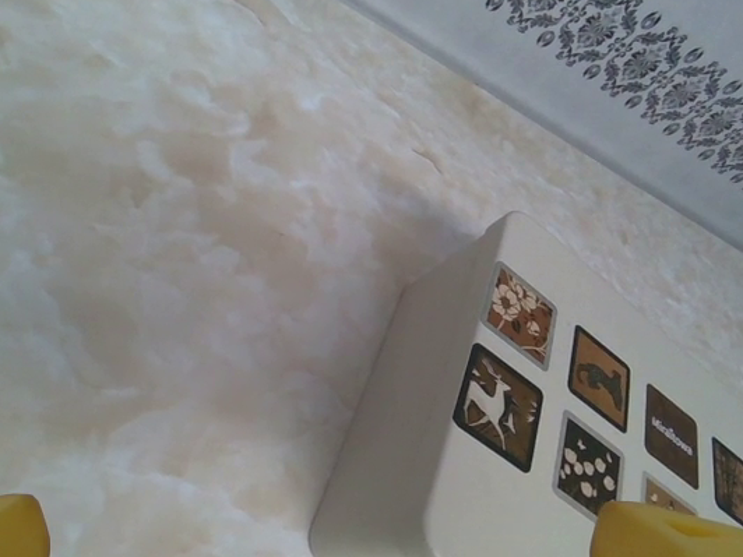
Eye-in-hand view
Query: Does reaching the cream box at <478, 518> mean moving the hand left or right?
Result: Confirmed: right.
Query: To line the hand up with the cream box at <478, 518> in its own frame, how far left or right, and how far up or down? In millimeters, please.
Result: Move the gripper 54 mm right and 69 mm down.
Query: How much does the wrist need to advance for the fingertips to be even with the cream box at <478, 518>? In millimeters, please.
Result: 70 mm or so.
